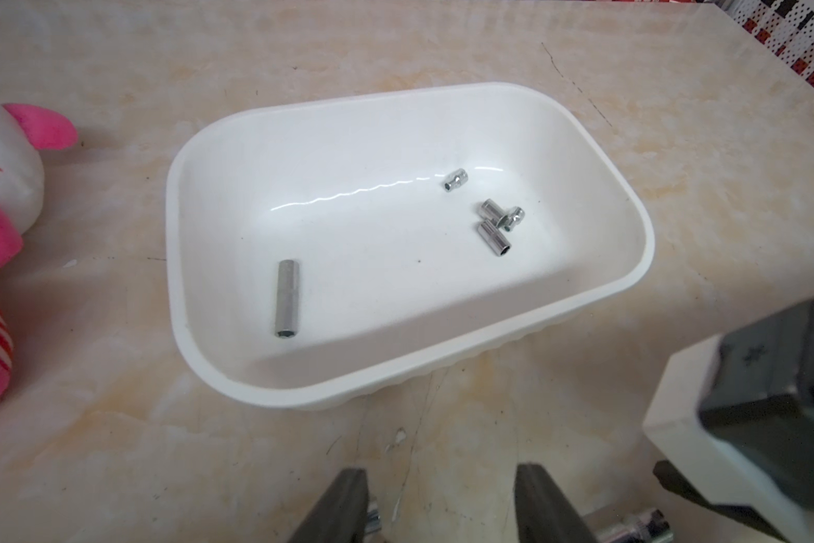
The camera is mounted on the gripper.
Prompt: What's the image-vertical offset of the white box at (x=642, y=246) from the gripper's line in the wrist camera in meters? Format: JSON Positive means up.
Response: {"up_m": 0.017}

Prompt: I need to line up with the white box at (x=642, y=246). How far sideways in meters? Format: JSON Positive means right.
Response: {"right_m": 0.114}

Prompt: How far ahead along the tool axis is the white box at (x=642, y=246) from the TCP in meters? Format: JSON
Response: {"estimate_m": 0.122}

